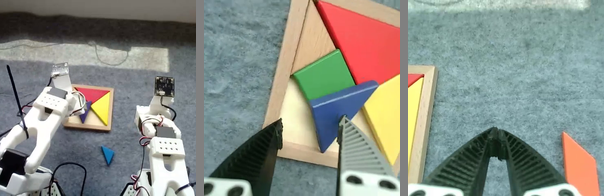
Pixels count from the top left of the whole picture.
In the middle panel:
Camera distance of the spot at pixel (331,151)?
6.0 inches
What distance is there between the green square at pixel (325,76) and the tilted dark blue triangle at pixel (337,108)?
0.9 inches
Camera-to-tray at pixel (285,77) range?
5.0 inches
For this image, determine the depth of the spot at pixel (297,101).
5.5 inches
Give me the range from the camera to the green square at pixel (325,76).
5.1 inches
